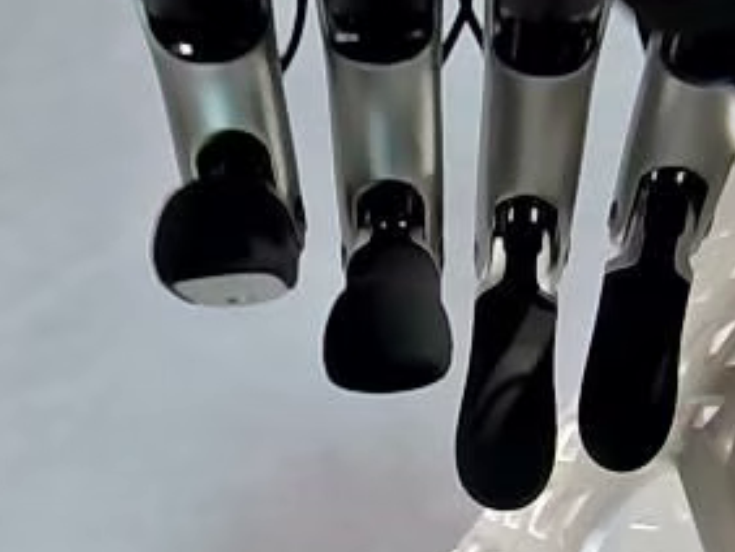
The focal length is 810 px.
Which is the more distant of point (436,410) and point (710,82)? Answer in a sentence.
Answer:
The more distant is point (436,410).
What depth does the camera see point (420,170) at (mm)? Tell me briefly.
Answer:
Roughly 125 mm from the viewpoint.
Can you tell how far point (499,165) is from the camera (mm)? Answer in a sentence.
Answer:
I'd estimate 119 mm.
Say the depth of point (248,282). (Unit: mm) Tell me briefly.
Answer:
117 mm or so.
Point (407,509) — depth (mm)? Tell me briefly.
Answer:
599 mm, roughly.
